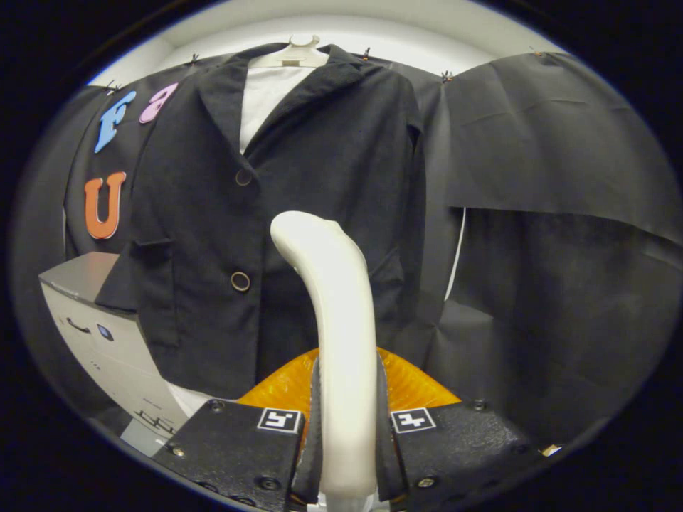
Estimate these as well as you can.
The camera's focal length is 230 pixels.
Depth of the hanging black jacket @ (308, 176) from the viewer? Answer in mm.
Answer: Approx. 230 millimeters
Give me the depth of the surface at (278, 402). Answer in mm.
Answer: Approx. 74 millimeters
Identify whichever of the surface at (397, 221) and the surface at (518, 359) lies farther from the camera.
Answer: The surface at (518, 359)
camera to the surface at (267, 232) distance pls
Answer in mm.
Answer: Approx. 228 millimeters
